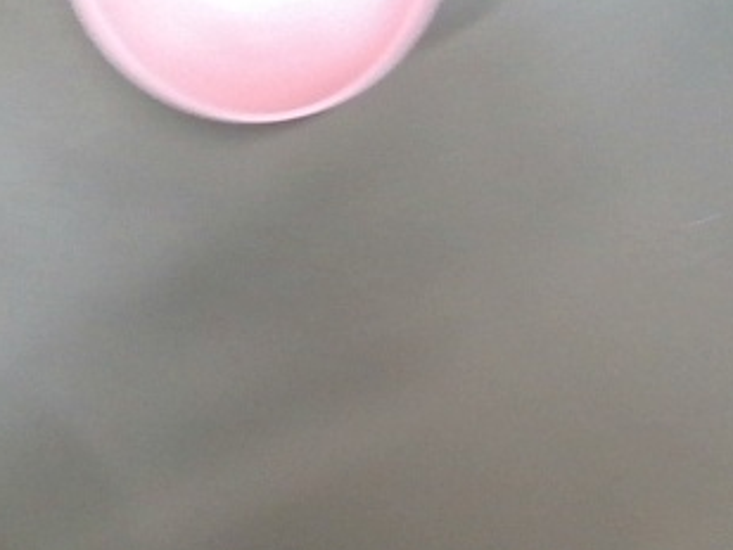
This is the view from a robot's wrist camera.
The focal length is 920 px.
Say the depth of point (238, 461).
17.4 in
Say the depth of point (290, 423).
17.0 in
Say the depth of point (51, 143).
15.6 in
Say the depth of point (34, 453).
17.8 in
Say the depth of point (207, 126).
15.3 in
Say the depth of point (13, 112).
15.5 in
